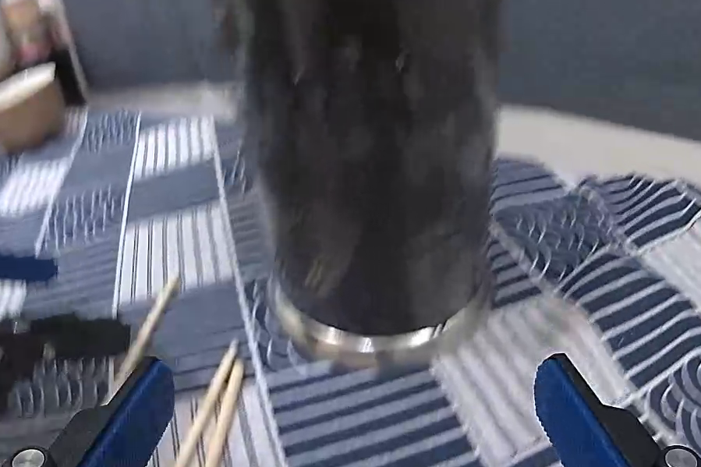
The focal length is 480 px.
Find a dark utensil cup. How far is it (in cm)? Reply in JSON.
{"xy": [369, 68], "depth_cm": 13.5}
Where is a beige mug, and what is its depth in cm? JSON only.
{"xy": [22, 113], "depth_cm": 41.5}
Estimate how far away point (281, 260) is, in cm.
20.6
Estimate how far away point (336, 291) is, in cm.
19.5
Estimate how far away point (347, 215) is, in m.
0.170
